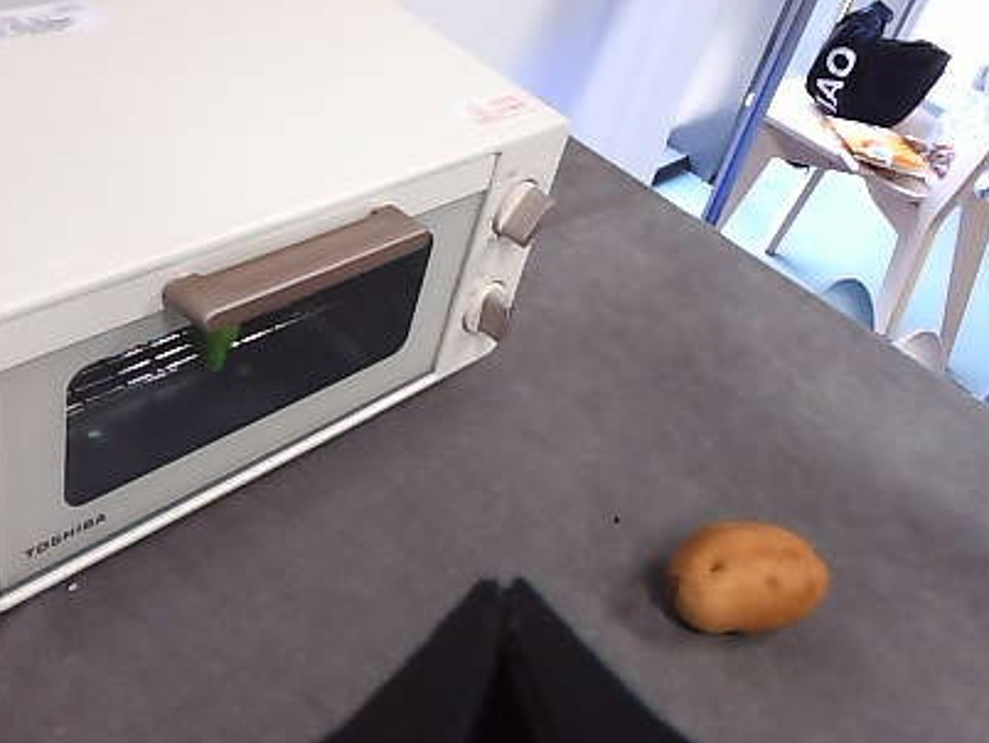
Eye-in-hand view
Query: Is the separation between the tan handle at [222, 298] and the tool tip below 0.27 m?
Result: No
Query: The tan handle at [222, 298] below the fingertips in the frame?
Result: No
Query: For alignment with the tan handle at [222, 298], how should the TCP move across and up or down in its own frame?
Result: Left by 0.115 m, down by 0.053 m
